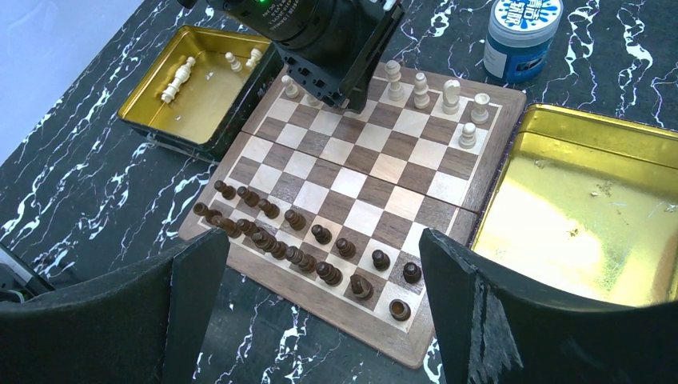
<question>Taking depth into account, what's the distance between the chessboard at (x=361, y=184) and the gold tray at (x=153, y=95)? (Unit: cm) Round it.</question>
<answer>Approx. 35 cm.</answer>
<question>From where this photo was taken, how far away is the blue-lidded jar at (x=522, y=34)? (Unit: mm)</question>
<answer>Approx. 328 mm.</answer>
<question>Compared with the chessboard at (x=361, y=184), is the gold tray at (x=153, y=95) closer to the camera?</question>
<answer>No.</answer>
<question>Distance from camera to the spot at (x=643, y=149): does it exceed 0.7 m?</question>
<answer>No.</answer>
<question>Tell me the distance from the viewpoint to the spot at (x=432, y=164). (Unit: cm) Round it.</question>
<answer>Approx. 34 cm.</answer>
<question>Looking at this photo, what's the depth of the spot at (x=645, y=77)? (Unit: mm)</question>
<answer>Approx. 350 mm.</answer>
